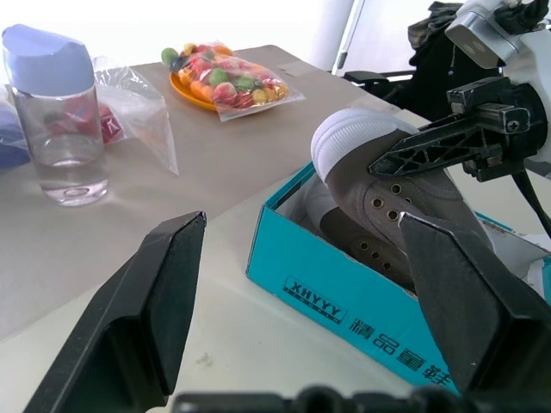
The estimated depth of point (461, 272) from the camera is 72 mm.
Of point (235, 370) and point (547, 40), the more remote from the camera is point (235, 370).
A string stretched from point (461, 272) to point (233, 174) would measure 332 mm.
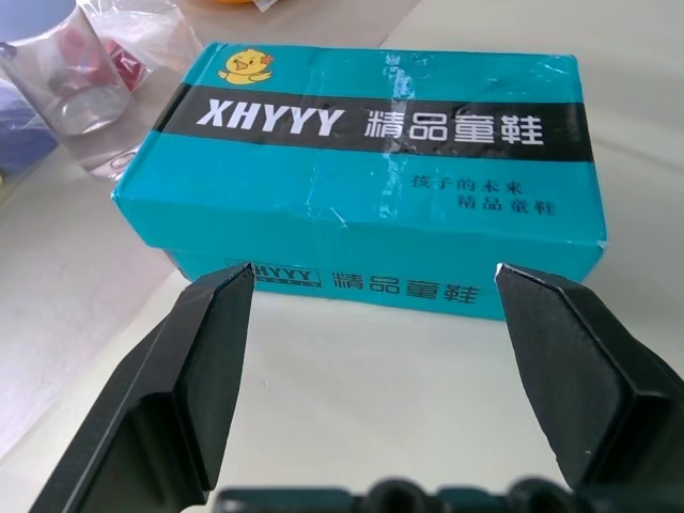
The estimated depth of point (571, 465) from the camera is 72 mm.
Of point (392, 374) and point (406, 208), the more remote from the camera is point (392, 374).
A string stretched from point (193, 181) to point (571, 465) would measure 161 mm.
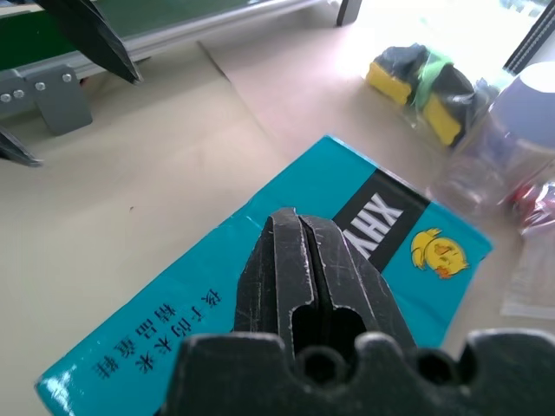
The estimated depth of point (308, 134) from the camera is 362 mm.
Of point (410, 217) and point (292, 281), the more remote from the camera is point (410, 217).
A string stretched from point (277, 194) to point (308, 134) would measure 176 mm.
